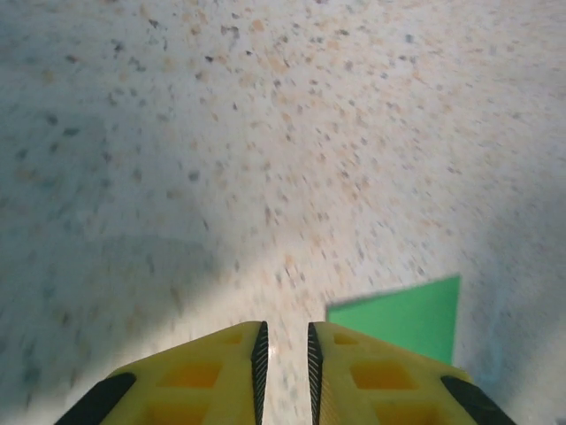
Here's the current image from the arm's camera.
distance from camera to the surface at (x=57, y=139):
3 in
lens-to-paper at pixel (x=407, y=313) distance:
6 in
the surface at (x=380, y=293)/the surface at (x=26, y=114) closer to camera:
The surface at (x=26, y=114)
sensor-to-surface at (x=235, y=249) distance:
4 in
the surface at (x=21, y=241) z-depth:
3 in
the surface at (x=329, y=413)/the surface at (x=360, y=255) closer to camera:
The surface at (x=329, y=413)
